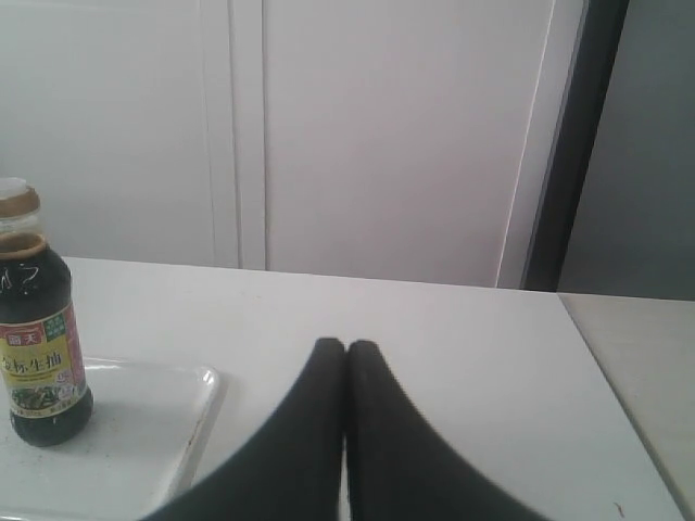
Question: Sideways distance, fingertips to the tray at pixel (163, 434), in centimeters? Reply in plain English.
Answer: Seen from the wrist camera, the tray at pixel (163, 434) is offset from the fingertips by 16.5 centimeters to the left.

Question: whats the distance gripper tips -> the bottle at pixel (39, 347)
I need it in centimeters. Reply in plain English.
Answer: The separation between the fingertips and the bottle at pixel (39, 347) measures 40.4 centimeters.

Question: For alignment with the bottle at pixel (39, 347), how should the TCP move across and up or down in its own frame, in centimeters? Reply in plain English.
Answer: The alignment correction needed for the bottle at pixel (39, 347) in the end effector's frame is 24.3 centimeters to the left and 16.3 centimeters down.

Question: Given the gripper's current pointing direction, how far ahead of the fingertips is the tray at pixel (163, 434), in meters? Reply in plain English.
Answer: The fingertips would draw level with the tray at pixel (163, 434) after a forward move of 0.304 meters.

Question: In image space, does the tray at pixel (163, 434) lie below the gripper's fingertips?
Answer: Yes.

